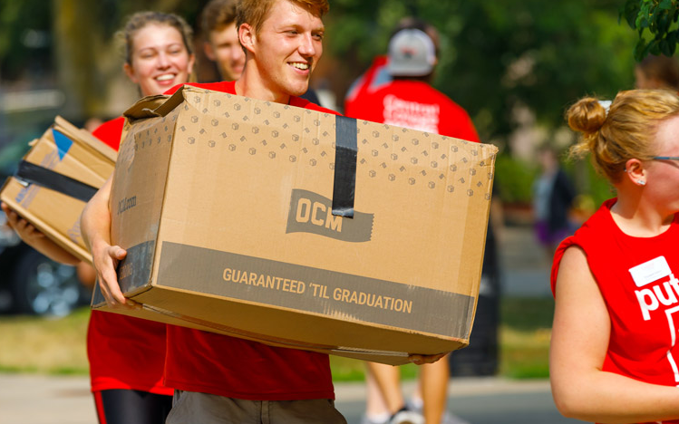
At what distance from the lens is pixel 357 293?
605 cm

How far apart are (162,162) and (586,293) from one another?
1010 mm

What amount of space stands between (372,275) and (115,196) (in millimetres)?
828

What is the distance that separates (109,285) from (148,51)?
9.09 feet

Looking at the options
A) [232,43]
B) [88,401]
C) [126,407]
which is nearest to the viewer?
[126,407]

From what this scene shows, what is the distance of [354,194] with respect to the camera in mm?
6058

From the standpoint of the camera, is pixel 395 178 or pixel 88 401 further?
pixel 88 401

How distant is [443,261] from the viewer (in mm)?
6209

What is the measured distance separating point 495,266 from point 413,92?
4.27 meters

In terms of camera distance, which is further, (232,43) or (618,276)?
(232,43)

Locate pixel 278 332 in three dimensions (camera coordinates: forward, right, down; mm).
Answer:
(6316, -148, 294)

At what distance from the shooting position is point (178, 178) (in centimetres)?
585

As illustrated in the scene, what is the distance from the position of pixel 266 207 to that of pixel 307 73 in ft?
2.86

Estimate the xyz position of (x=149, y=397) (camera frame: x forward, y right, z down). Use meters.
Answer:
(8.12, -0.59, 0.58)

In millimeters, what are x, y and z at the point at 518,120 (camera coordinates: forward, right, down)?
(39297, 2702, -1379)

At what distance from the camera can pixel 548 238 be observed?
118 feet

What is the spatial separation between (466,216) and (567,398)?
2.11ft

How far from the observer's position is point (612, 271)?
230 inches

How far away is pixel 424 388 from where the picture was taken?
12.8 m

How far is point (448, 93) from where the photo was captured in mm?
38232

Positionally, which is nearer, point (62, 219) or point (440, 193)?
point (440, 193)

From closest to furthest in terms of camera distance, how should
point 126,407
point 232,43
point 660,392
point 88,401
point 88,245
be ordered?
point 660,392 → point 88,245 → point 126,407 → point 232,43 → point 88,401

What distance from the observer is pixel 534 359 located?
21842mm
